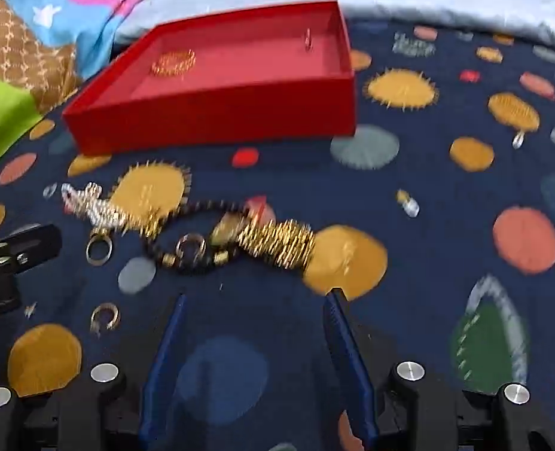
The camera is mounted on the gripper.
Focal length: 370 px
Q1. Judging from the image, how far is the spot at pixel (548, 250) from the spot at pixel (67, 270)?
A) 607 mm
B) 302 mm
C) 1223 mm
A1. B

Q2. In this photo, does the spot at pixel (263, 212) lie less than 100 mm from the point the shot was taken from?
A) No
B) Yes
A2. A

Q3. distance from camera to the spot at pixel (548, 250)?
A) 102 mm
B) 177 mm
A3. B

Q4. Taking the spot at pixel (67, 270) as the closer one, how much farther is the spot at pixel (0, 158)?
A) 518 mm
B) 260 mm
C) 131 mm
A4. C

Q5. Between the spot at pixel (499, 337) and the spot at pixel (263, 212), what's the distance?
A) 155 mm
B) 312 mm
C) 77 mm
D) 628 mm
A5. A

